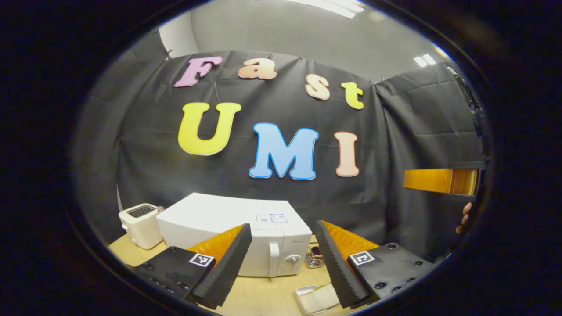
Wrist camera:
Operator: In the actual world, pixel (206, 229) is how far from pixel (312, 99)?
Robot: around 36.9 inches
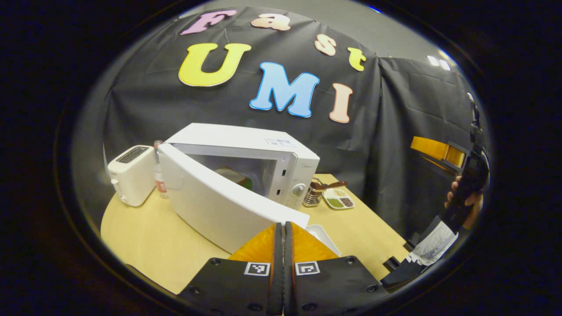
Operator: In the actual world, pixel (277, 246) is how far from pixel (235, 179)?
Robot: around 18.8 inches
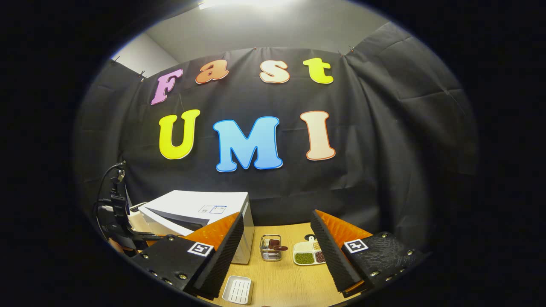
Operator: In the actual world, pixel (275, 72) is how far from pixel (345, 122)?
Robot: around 20.3 inches
